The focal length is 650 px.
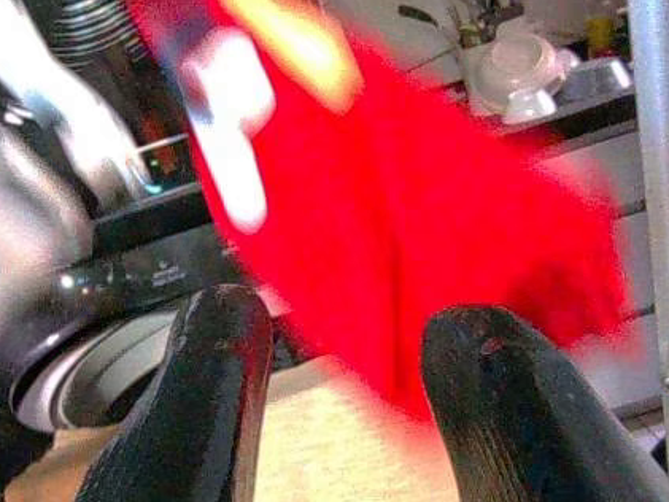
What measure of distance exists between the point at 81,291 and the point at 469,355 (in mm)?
920

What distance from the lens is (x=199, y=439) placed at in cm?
6.2

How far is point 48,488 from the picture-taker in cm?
44.5

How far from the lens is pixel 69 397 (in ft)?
2.740

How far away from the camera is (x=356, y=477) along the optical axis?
0.448 m

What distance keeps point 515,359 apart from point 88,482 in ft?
0.162

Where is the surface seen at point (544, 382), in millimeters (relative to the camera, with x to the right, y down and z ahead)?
(23, 15, 72)

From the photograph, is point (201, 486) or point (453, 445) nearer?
point (201, 486)

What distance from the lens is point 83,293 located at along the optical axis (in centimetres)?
91.8

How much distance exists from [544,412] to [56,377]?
0.907m

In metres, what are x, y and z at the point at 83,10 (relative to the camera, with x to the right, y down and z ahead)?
(-0.313, -0.298, 0.794)

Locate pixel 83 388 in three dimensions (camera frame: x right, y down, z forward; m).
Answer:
(-0.352, 0.192, 0.874)

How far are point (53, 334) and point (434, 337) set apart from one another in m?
0.921

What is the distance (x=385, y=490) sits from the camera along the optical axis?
454mm

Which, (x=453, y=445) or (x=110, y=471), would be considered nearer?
(x=110, y=471)

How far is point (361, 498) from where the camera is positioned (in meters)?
0.452

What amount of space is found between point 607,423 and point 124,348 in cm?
93.4

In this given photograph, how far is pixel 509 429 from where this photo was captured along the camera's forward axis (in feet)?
0.227

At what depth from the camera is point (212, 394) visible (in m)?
0.068

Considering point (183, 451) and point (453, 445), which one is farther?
point (453, 445)

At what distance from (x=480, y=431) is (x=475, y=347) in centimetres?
1.2
